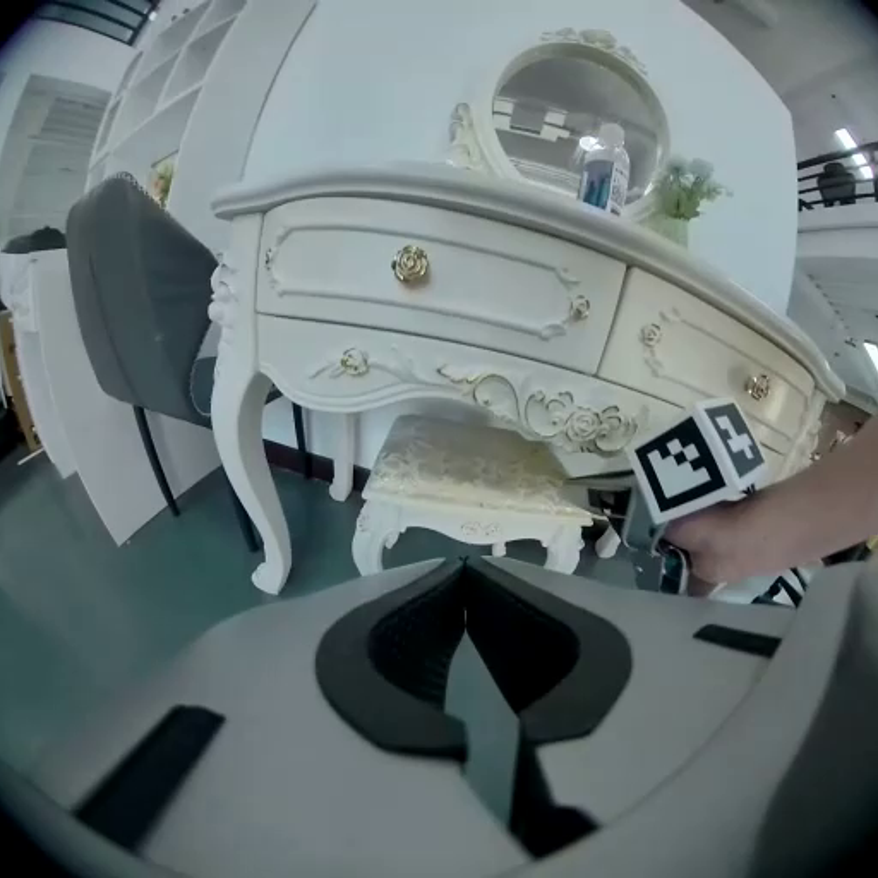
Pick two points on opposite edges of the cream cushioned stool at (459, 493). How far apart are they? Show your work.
True size ≈ 29.7 cm
Opposite edges: (363, 494), (562, 493)
Size in pixels = √((562 - 363)² + (494 - 493)²) = 199 px
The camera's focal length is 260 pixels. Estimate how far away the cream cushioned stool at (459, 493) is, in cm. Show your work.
Depth = focal length · true size / size in pixels = 260 · 29.7 / 199 = 38.8 cm
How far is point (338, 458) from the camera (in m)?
0.742
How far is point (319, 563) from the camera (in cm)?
60.9
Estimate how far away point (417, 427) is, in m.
0.447
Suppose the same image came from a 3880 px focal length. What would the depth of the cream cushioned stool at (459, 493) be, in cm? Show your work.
Depth = focal length · true size / size in pixels = 3880 · 29.7 / 199 = 579.1 cm
